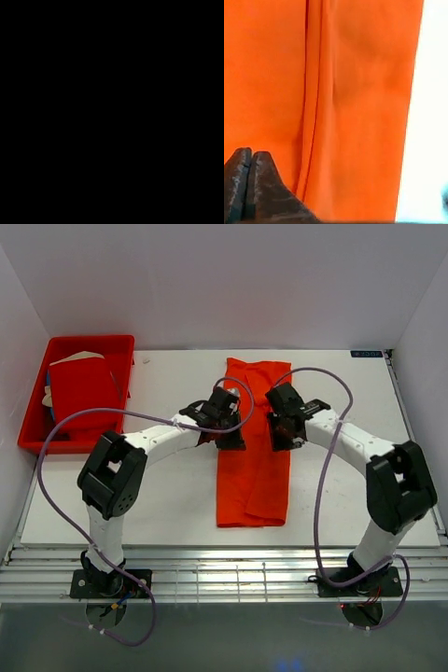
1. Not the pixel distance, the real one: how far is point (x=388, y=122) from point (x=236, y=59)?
about 114 mm
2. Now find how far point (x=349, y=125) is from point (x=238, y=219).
about 169 mm
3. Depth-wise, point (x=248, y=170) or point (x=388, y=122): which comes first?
point (x=248, y=170)
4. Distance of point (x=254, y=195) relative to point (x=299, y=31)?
about 124 mm
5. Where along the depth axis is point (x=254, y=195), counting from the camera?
about 96 mm
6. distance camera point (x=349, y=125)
about 250 mm
